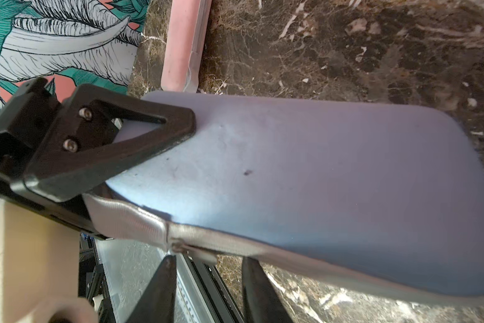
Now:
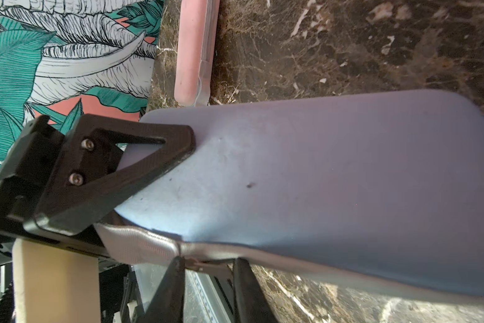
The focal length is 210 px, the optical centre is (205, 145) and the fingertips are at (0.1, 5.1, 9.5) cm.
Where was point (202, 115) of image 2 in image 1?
[204, 101]
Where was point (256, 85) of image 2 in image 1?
[243, 80]
